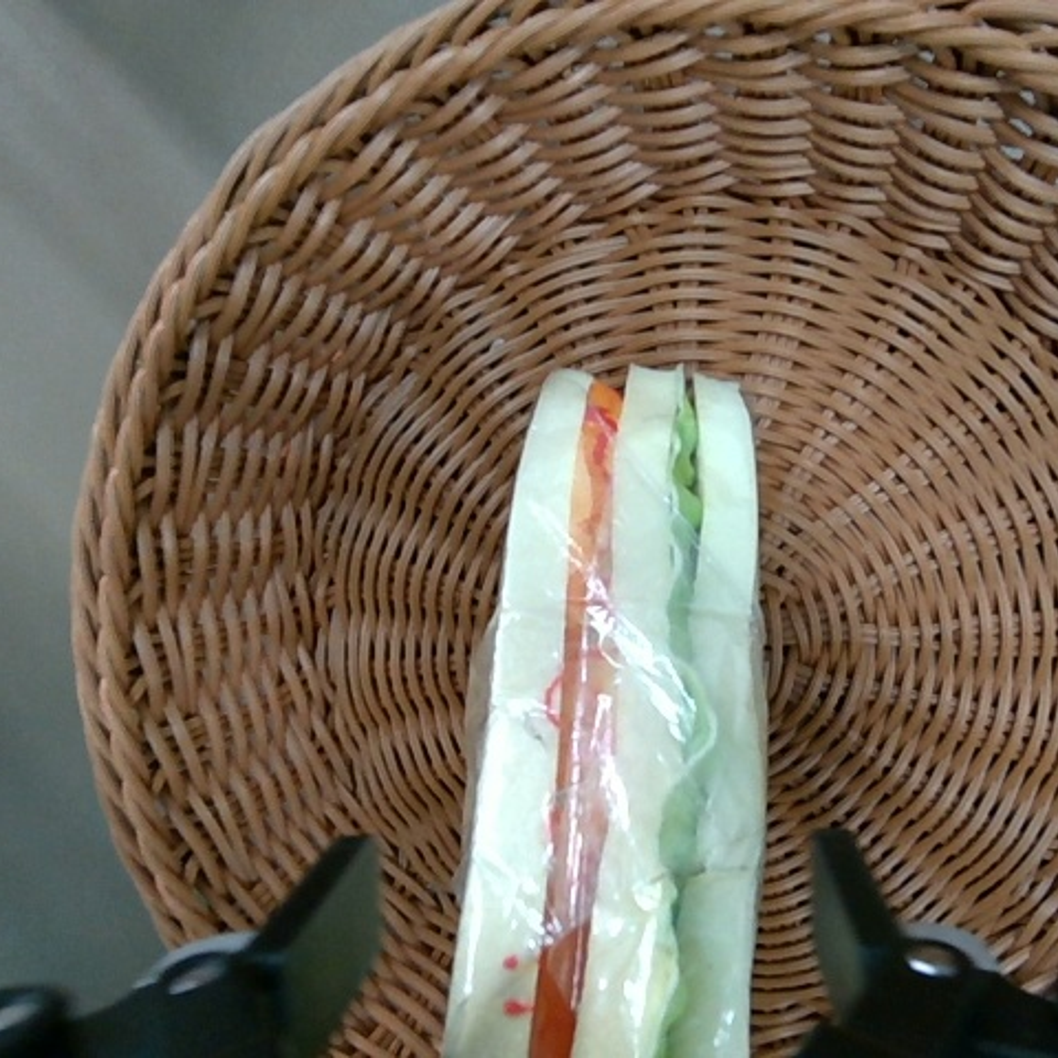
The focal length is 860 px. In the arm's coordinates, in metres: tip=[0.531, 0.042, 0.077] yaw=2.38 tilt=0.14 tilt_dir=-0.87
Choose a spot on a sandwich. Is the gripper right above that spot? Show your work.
Sandwich: at (622, 748)
Where the gripper would land: (587, 815)
Offset right in the image: about 0.009 m
Offset up in the image: about 0.020 m
Image right, in the arm's axes = (cos(yaw), sin(yaw)) = (cos(2.38), sin(2.38)) = (-0.724, 0.690)
Image up, in the arm's axes = (-sin(yaw), cos(yaw)) = (-0.690, -0.724)
Move = offset right * image right + offset up * image up = 0.009 * (-0.724, 0.690) + 0.020 * (-0.690, -0.724) = (-0.020, -0.008) m
Target = tip + move = (0.531, 0.042) + (-0.020, -0.008) = (0.511, 0.034) m
Length of the move = sqrt((-0.020)^2 + (-0.008)^2) = 0.022 m
Lined up (within 0.02 m)? 0.022 >= 0.02, so no
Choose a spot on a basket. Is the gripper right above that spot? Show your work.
Basket: at (999, 439)
Where the gripper would land: (587, 815)
Offset right in the image: about 0.091 m
Offset up in the image: about 0.069 m
Image right, in the arm's axes = (cos(yaw), sin(yaw)) = (cos(2.38), sin(2.38)) = (-0.724, 0.690)
Image up, in the arm's axes = (-sin(yaw), cos(yaw)) = (-0.690, -0.724)
Move = offset right * image right + offset up * image up = 0.091 * (-0.724, 0.690) + 0.069 * (-0.690, -0.724) = (-0.113, 0.013) m
Target = tip + move = (0.531, 0.042) + (-0.113, 0.013) = (0.418, 0.055) m
Length of the move = sqrt((-0.113)^2 + 0.013^2) = 0.114 m
Lined up (within 0.02 m)? 0.114 >= 0.02, so no
